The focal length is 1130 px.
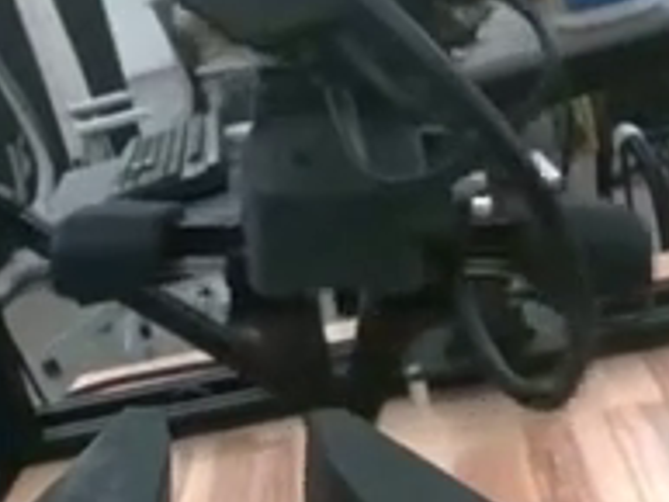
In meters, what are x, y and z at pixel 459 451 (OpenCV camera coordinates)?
(0.073, 0.124, 0.719)

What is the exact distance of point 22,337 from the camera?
0.85 metres

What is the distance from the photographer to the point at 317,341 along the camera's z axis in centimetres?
36.6

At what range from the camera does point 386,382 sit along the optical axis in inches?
15.01

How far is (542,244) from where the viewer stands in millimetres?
349

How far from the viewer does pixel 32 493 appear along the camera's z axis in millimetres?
783

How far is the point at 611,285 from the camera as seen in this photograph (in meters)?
0.36

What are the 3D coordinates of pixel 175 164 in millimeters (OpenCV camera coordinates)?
(-192, -103, 1324)

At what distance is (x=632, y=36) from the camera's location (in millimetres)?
1179

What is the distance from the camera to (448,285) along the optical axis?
34.8 cm

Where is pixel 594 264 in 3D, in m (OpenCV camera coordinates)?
(0.075, 0.004, 0.355)

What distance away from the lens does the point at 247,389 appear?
831mm
